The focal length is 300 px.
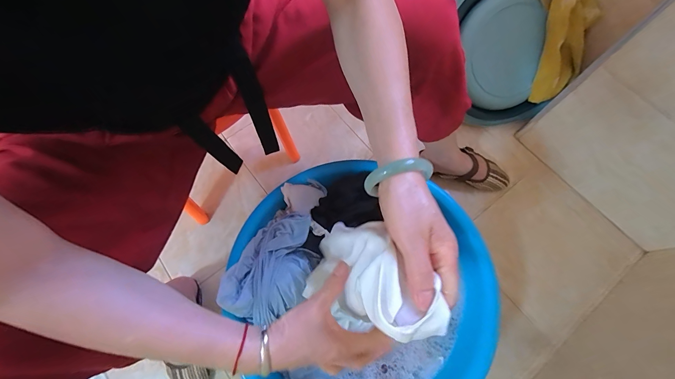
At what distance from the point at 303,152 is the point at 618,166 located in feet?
2.471

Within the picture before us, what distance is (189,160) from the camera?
0.524 meters

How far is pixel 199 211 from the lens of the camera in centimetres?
75.7

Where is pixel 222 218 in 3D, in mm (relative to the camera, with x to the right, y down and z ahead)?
(-297, 75, 780)

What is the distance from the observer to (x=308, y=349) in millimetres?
302

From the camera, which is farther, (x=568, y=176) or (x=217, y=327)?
(x=568, y=176)

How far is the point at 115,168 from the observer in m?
0.396

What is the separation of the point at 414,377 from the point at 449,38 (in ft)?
1.927

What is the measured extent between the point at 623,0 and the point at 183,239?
1189mm

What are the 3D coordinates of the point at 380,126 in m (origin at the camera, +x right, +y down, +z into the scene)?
(0.042, -0.062, 0.297)

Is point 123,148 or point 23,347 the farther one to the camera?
point 123,148

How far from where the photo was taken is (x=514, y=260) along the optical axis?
73.1 cm

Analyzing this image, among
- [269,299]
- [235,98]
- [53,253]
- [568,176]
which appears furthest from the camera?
[568,176]

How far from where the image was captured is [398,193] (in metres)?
0.265

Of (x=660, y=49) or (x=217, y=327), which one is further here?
(x=660, y=49)

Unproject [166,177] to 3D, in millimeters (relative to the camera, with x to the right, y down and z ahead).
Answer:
(-274, -19, 482)

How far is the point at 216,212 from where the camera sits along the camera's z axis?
0.785m

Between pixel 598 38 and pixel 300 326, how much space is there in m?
0.948

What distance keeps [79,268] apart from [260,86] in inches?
13.03

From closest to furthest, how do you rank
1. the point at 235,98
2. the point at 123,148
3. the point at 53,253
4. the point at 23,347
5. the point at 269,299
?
1. the point at 53,253
2. the point at 23,347
3. the point at 123,148
4. the point at 235,98
5. the point at 269,299

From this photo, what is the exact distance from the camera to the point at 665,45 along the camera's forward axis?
502mm

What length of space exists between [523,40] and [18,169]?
96.3cm

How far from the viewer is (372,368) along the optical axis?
579 millimetres
